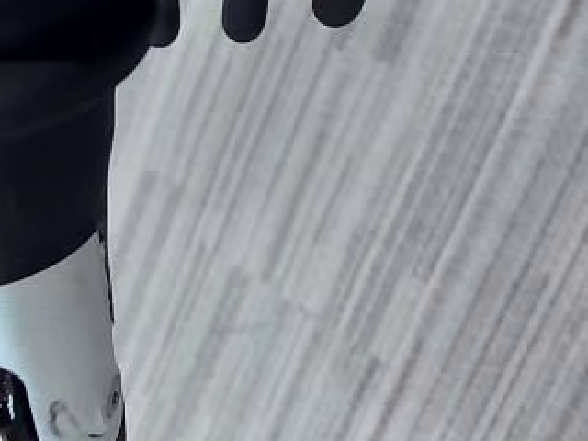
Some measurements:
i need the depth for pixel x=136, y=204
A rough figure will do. 39 in
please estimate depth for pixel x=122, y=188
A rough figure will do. 40 in
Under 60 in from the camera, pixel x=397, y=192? Yes
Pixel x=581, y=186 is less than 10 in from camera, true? No
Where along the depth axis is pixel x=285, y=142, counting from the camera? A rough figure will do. 33 in
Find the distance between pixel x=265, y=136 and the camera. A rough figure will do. 34 in
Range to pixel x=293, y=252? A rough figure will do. 32 in
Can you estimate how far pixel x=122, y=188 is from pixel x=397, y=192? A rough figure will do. 21 in
